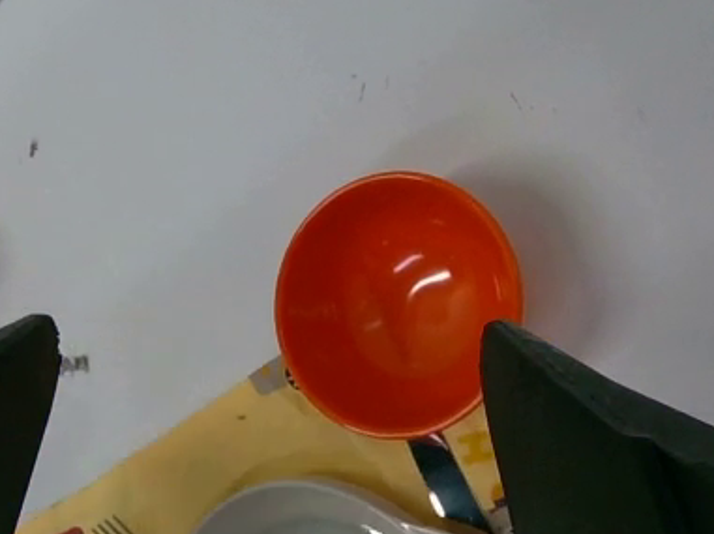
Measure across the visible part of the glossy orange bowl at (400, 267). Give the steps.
True span ~ 10.9 cm
Edge pixels: (334, 420), (454, 185)
Apparent span = sqrt((454 - 334)**2 + (420 - 185)**2) = 264 px
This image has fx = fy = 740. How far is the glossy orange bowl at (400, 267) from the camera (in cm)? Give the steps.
Distance from the camera = focal length * true span / apparent span = 740 * 10.9 / 264 = 30.6 cm
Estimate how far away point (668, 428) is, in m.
0.087
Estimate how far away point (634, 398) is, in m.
0.098
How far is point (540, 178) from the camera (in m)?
0.334
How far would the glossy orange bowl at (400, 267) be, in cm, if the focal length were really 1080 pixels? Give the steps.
Distance from the camera = focal length * true span / apparent span = 1080 * 10.9 / 264 = 44.6 cm
